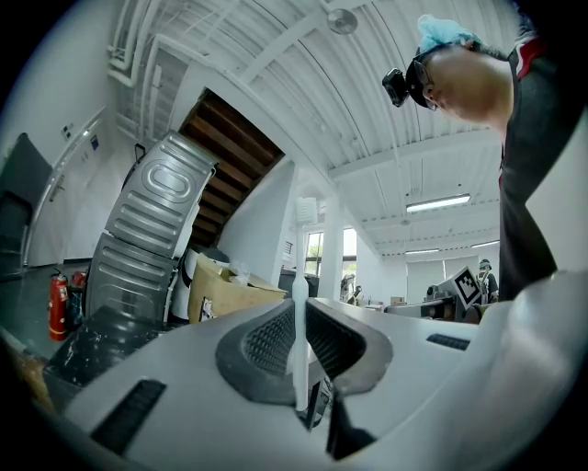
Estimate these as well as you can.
Would the thin white stick at (300, 261) be farther from the viewpoint than the surface at (243, 189)?
=> nope
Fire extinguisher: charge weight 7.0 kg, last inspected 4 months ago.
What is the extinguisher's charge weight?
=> 7.0 kg
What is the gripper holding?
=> Toothbrush
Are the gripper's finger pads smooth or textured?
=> Textured
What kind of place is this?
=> It is an indoor workspace with white walls and a high white ceiling.
